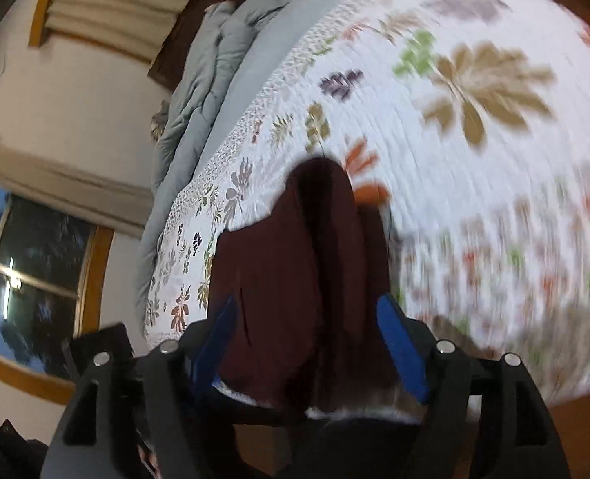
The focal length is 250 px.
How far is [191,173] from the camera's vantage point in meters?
1.11

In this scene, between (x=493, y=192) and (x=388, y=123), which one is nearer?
(x=493, y=192)

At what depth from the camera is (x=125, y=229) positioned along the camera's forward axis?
62.45 inches

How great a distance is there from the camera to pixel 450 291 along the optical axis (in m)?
0.15

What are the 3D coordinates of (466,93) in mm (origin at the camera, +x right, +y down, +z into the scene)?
(148, -127, 152)

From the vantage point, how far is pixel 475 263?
0.14 m

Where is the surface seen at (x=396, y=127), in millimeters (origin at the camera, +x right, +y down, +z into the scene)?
(99, -111, 216)

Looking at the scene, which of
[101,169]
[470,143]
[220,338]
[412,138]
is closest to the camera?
[220,338]

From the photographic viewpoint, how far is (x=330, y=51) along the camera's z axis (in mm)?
363

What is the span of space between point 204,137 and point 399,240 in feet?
3.80

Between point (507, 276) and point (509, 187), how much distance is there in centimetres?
6.1

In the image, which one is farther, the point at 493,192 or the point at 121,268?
the point at 121,268

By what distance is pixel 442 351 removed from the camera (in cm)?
6.5

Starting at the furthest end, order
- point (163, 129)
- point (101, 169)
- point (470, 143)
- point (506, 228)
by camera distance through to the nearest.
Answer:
point (163, 129) → point (101, 169) → point (470, 143) → point (506, 228)

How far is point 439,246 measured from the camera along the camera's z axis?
0.16 metres

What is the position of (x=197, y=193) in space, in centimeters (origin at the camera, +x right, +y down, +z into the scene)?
(-38.9, -18.0, 93.0)

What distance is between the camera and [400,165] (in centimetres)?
20.3

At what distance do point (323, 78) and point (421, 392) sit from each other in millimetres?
432

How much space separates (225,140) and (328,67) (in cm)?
57.5

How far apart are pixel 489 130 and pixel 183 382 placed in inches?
9.26

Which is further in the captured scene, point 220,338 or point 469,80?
point 469,80

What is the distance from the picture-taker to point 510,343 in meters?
0.10

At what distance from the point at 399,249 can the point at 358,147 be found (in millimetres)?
128
